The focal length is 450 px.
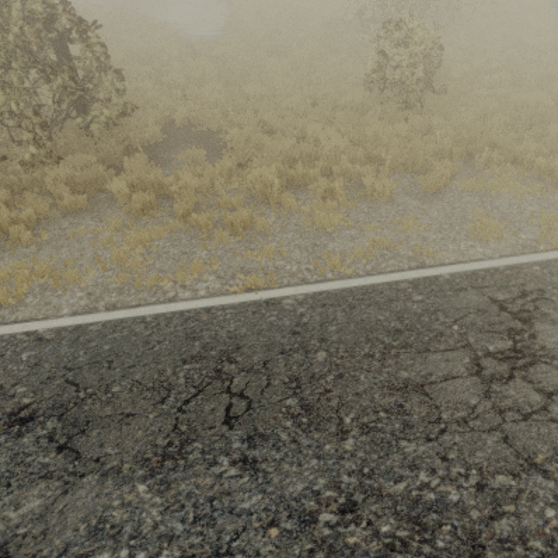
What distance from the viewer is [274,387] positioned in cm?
469

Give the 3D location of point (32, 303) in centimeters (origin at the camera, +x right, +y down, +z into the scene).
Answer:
(-322, 32, 639)

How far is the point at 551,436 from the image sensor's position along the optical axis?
3.90 m

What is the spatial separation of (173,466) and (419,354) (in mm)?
2708

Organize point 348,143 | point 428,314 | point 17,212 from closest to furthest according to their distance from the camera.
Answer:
1. point 428,314
2. point 17,212
3. point 348,143

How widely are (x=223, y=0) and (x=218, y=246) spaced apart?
23.0 metres

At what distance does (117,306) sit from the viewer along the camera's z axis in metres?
6.17

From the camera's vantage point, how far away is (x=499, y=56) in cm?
1283

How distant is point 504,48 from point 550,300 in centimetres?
1324

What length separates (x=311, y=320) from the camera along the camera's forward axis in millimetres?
5425

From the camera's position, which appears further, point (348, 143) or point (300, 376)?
point (348, 143)

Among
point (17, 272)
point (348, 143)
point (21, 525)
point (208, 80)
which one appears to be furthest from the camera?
point (208, 80)

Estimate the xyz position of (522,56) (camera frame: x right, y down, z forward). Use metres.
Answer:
(7.48, -6.83, 12.91)

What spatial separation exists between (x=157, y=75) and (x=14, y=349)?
9.76 meters

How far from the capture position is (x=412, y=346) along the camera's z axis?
492 cm

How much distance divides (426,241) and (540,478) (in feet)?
12.7

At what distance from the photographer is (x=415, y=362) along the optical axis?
15.6 feet

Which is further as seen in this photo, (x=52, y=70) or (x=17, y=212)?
(x=52, y=70)

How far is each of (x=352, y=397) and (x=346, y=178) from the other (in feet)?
16.6

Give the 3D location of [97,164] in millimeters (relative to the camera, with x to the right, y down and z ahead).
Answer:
(-3582, -2297, 9464)

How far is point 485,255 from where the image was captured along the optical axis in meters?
6.29

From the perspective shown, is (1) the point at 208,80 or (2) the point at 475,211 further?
(1) the point at 208,80

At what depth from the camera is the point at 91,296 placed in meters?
6.39
